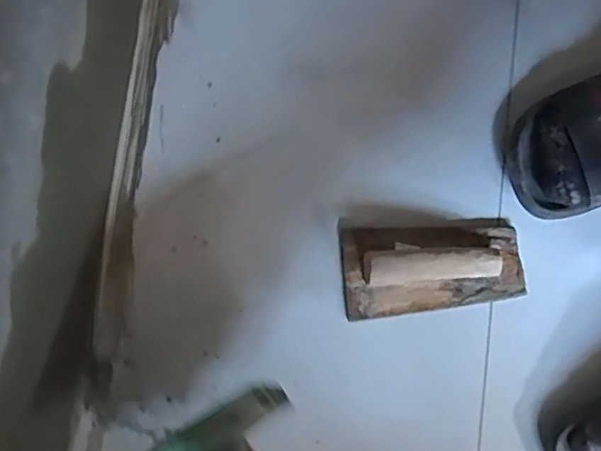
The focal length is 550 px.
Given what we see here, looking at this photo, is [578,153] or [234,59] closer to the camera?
[578,153]

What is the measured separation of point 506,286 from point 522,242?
42 millimetres

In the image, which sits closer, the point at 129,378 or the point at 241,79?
the point at 129,378

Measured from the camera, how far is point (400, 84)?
51.6 cm

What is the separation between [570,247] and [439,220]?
0.115 m

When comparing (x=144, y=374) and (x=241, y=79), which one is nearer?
(x=144, y=374)

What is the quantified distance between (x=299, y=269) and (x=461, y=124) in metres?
0.202

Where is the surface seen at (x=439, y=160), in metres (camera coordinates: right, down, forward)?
(0.127, -0.060, 0.507)

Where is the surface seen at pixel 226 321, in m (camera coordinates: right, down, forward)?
(-0.063, 0.081, 0.467)

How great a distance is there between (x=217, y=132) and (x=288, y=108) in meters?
0.069

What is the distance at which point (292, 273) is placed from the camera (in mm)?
480

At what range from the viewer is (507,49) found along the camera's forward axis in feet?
1.679

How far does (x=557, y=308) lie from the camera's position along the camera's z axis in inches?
18.66

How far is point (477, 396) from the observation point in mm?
466

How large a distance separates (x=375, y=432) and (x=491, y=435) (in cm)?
9.6

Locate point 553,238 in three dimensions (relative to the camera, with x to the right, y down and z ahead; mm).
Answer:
(220, 11, 479)

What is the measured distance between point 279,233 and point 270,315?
0.233ft

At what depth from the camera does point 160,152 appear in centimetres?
49.3

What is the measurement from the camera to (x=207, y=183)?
0.490 m

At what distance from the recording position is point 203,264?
18.72 inches

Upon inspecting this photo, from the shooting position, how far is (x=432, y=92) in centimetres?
51.5
